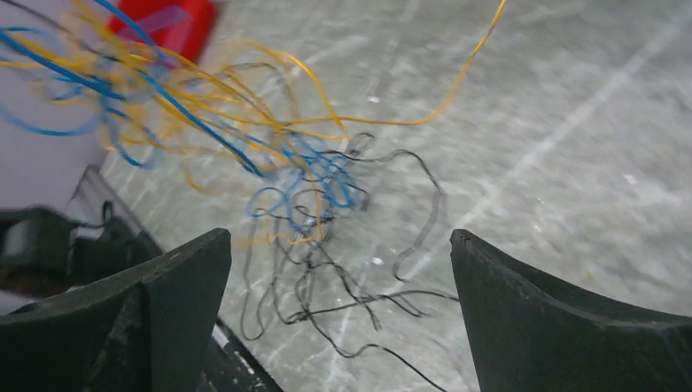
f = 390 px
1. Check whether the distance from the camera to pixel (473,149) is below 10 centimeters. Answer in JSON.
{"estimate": false}
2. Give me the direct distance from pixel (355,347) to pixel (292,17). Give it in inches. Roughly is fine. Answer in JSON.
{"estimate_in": 14}
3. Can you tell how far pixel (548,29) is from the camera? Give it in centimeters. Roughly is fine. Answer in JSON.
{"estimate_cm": 26}
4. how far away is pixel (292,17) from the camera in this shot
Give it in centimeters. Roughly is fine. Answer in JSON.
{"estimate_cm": 45}
